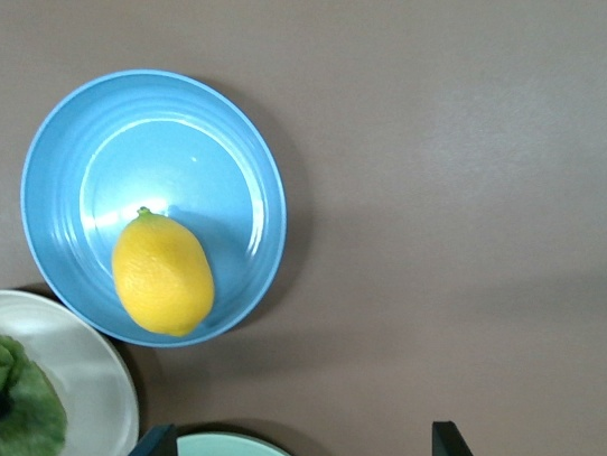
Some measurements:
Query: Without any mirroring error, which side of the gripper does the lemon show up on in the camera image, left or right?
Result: left
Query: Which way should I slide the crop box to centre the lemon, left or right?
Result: left
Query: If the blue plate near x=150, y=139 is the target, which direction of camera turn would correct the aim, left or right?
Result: left
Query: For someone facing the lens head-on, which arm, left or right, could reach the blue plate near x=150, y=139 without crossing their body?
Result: right
